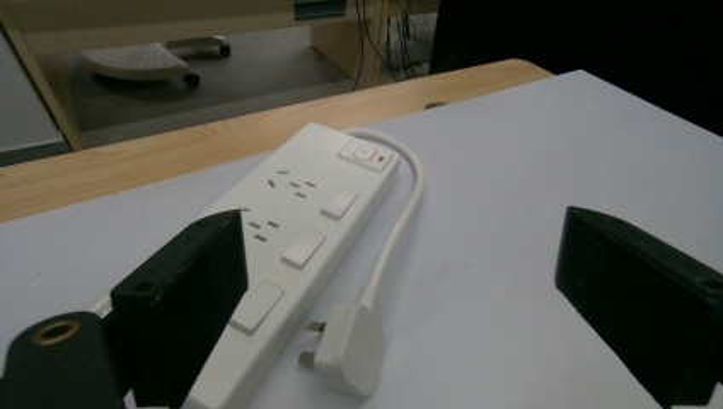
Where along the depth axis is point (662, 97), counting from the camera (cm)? 82 centimetres
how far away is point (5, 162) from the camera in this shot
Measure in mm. 1098 millimetres
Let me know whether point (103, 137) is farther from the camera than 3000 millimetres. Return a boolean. false
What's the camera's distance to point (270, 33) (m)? 2.13 metres
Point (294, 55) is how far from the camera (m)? 1.94 metres
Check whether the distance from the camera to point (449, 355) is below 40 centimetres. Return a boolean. true
